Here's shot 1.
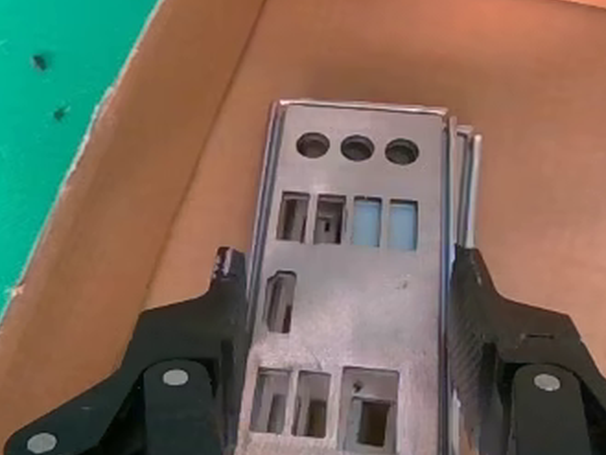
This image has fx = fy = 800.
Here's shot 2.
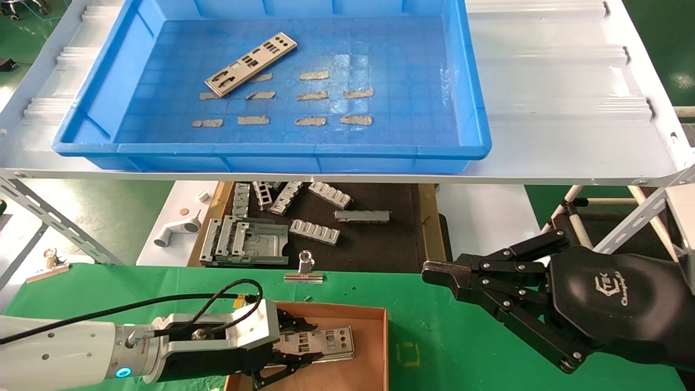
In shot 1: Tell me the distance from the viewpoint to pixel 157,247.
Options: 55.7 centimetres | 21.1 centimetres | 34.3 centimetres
21.1 centimetres
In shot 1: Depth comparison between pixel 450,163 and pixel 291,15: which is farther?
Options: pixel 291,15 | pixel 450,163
pixel 291,15
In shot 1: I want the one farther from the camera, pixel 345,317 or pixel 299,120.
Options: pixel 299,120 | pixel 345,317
pixel 299,120
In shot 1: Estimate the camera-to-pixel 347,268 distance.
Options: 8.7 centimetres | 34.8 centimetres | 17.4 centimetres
17.4 centimetres
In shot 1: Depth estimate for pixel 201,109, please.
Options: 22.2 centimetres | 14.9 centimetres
22.2 centimetres
